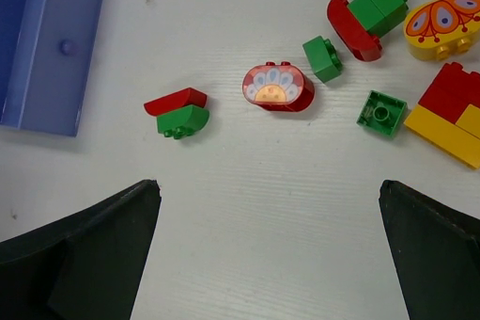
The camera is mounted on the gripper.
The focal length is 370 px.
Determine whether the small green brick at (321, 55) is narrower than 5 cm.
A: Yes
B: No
A
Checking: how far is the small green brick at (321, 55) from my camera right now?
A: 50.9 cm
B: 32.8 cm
B
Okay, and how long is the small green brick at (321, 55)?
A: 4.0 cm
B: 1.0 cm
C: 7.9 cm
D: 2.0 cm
A
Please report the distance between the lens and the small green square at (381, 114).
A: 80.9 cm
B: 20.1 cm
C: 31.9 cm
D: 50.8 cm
C
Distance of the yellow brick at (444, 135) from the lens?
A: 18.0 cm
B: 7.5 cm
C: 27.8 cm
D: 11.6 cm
C
